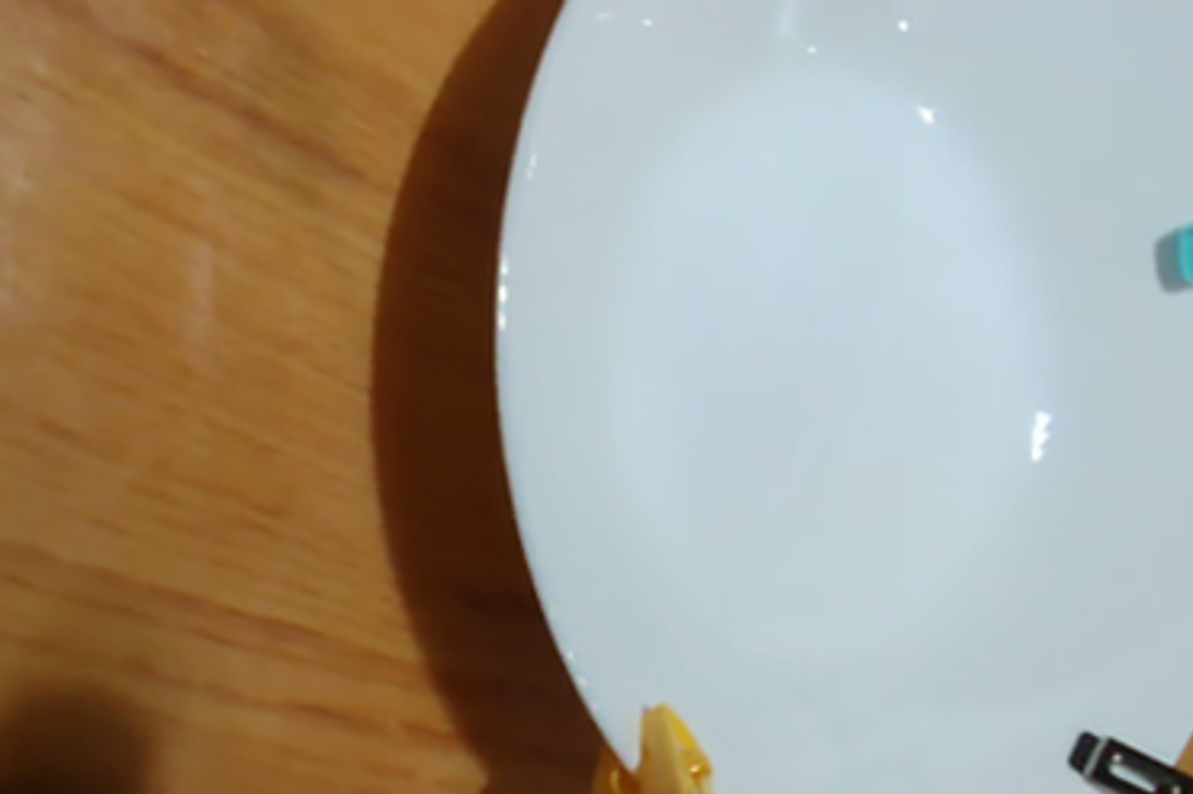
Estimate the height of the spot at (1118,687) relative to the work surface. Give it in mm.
25

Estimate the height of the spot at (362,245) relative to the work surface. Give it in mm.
0

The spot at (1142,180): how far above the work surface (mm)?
23

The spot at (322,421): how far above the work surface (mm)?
0

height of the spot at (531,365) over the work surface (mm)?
31

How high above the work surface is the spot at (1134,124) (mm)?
25

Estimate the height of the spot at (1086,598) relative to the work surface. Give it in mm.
18

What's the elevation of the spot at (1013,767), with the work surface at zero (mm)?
22

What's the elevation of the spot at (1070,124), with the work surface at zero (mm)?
20

